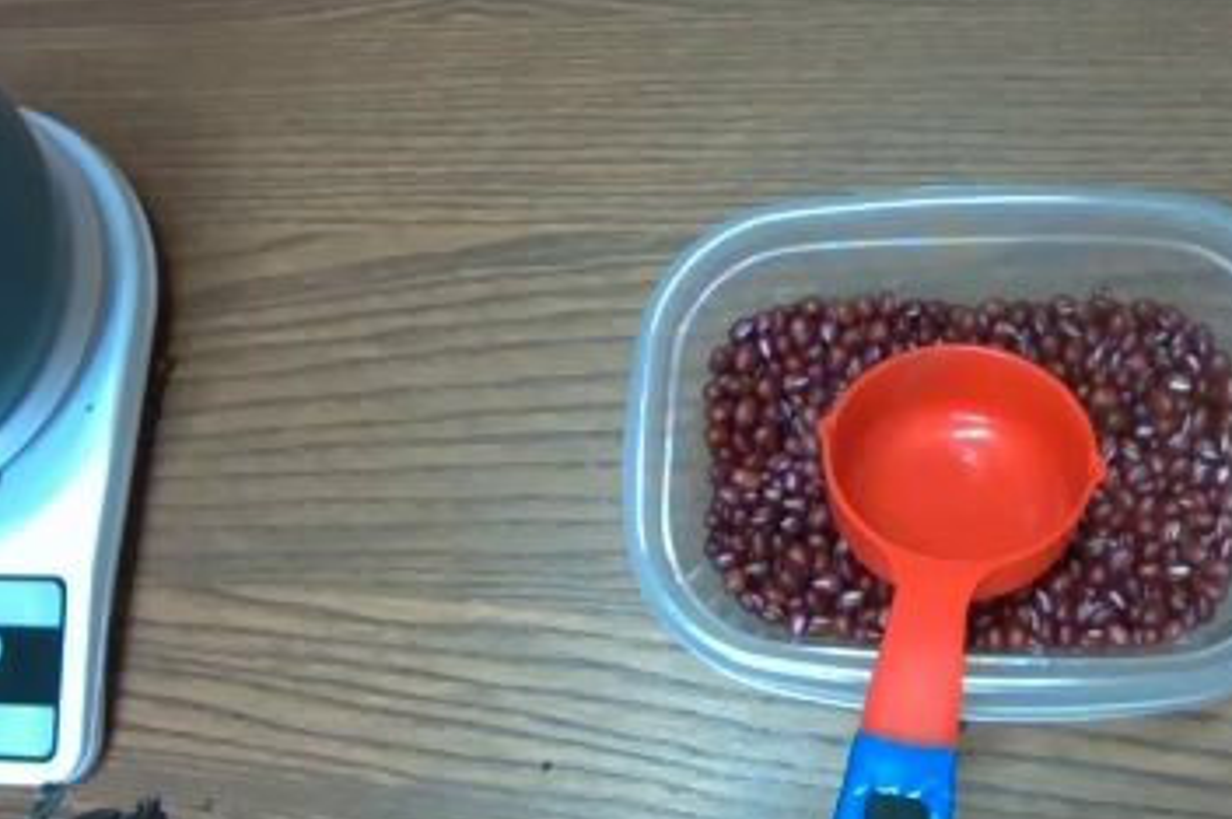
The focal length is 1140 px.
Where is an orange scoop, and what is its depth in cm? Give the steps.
Pixel: (957, 432)
Edge pixels: (826, 478), (1019, 586)
Size in the image = sqrt((1019 - 826)^2 + (586 - 478)^2) = 221 px
Physical size: about 5.3 cm
Depth = focal length * physical size / size in the image = 1140 * 5.3 / 221 = 27.3 cm
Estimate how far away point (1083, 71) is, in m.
0.354
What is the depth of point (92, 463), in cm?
35.3
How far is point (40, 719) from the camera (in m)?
0.342
